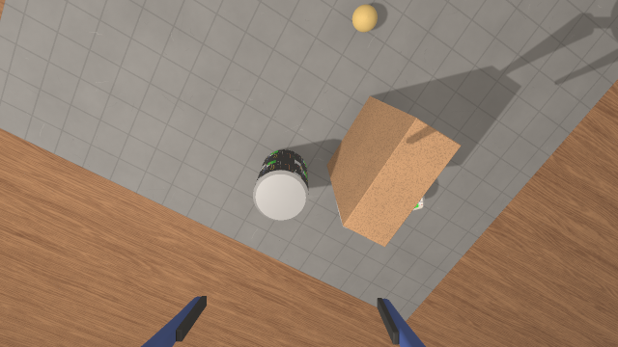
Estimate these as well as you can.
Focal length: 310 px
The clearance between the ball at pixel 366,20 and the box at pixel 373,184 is 8.9 cm.
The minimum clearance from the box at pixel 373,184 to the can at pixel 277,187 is 3.3 cm.
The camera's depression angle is 70°.
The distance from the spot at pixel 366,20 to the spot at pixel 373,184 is 23.7 cm.
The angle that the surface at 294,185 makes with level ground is 1°.
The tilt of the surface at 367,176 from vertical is 0°.
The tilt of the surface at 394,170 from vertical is 90°.
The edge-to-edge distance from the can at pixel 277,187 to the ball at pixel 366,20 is 19.8 cm.
